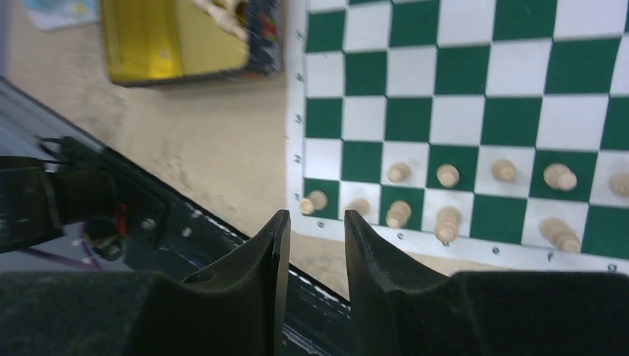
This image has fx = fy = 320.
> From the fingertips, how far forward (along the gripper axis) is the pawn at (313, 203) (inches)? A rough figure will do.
3
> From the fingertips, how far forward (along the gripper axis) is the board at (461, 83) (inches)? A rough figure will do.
5
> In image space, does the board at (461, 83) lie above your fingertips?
yes
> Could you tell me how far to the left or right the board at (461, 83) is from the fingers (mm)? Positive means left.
-108
